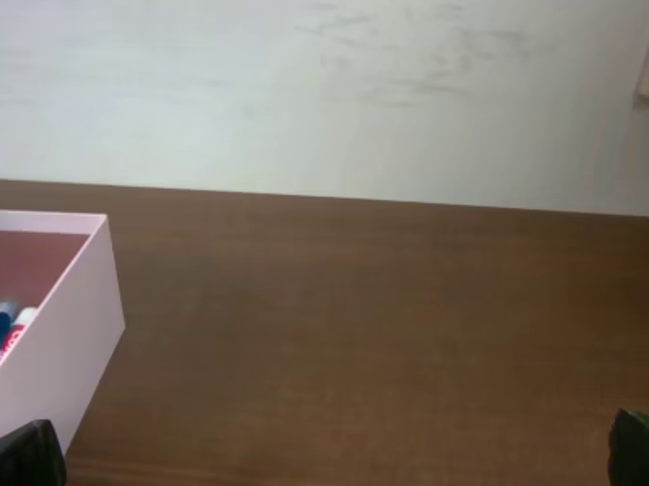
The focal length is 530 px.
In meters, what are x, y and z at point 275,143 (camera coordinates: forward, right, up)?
(0.595, -0.055, 0.111)

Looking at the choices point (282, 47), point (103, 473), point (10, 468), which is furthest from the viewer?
point (282, 47)

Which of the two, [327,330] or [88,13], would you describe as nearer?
[327,330]

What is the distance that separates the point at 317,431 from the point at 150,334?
0.149 m

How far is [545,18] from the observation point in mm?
531

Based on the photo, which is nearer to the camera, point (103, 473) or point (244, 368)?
point (103, 473)

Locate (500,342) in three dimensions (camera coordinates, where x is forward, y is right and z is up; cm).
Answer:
(40.1, 13.3, -7.5)

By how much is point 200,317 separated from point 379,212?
0.871ft

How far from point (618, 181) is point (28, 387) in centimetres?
61.7

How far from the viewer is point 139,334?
0.382 metres

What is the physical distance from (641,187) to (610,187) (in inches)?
1.40

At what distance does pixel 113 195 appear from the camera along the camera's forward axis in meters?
0.597

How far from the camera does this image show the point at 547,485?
0.954 feet

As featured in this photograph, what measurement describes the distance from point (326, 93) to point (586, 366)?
1.193 ft

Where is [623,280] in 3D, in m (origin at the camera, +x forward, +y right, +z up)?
(0.496, 0.281, -0.035)

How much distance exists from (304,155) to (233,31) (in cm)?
14.9

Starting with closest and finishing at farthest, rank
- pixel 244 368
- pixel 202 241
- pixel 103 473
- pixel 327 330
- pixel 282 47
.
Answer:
pixel 103 473, pixel 244 368, pixel 327 330, pixel 202 241, pixel 282 47

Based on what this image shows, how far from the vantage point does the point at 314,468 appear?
29.0 cm

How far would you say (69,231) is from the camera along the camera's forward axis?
1.124 ft

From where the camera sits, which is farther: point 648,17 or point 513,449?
point 648,17

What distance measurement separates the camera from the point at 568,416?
337 millimetres

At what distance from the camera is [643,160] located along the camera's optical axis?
1.961 feet

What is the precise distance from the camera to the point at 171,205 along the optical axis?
0.583 metres
